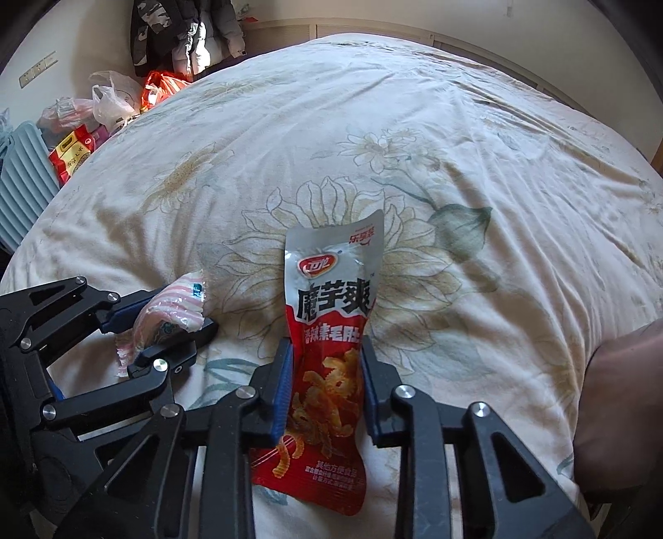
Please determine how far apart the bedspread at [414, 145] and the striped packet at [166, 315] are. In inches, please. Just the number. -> 9
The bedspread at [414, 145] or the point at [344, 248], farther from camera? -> bedspread at [414, 145]
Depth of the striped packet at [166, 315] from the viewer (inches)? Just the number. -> 4
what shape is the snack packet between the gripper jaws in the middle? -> it's a long, narrow rectangle, roughly like a flat pouch.
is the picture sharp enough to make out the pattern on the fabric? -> yes, it's clear enough to see the pattern, though the edges of the frame look a bit darker.
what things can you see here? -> snack packets, a floral bed cover, black grippers, plastic bags, a jacket
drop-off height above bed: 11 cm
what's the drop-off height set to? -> 11 cm
